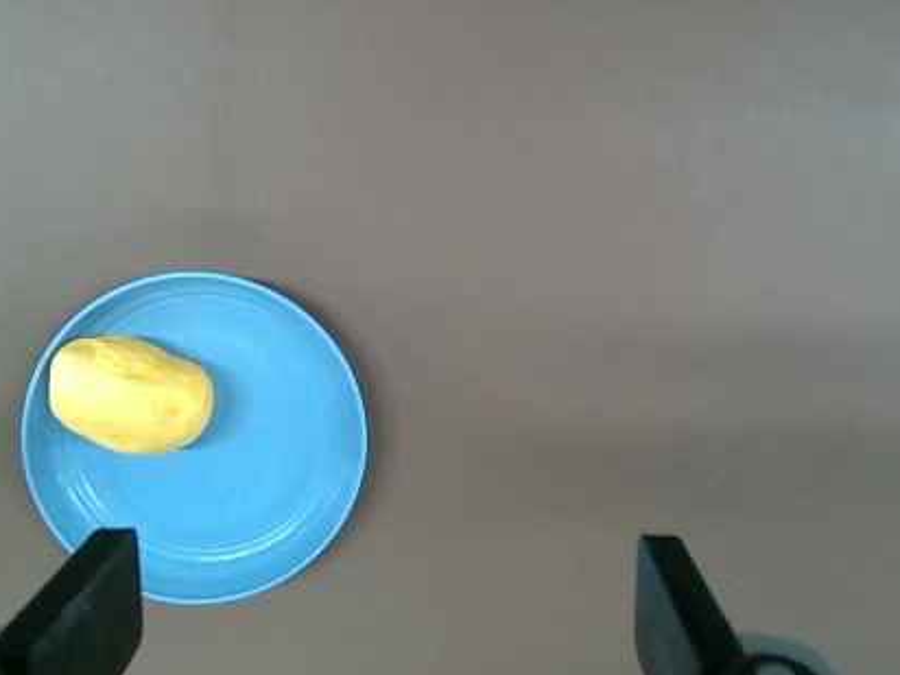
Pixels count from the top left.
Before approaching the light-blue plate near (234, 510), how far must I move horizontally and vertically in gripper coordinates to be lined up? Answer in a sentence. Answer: To line the gripper up with the light-blue plate near (234, 510) in its own frame, it should move 11.7 cm left and 13.9 cm down.
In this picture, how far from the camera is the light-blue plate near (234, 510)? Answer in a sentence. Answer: The image puts the light-blue plate at a depth of 50.9 cm.
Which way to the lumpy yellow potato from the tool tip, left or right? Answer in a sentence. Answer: Relative to the gripper, the lumpy yellow potato is on the left.
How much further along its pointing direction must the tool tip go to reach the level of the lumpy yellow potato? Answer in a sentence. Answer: The lumpy yellow potato lies ahead of the gripper tips, along the gripper axis, by 28.9 cm.
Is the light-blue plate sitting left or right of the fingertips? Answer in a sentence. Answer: For alignment with the light-blue plate, the direction of travel is left.
